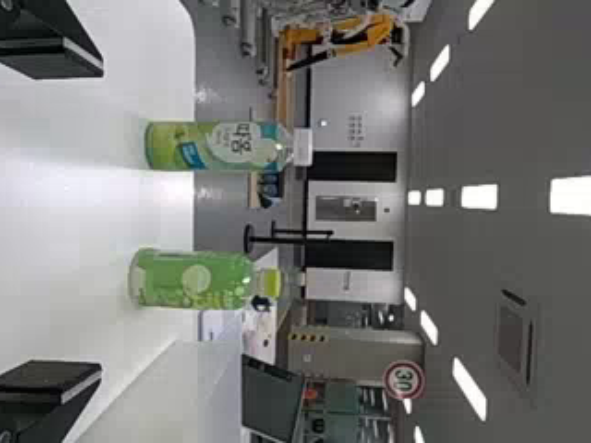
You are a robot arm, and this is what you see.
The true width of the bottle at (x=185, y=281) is 0.06 m.
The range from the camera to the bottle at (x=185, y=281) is 0.41 m.
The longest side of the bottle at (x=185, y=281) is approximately 0.16 m.
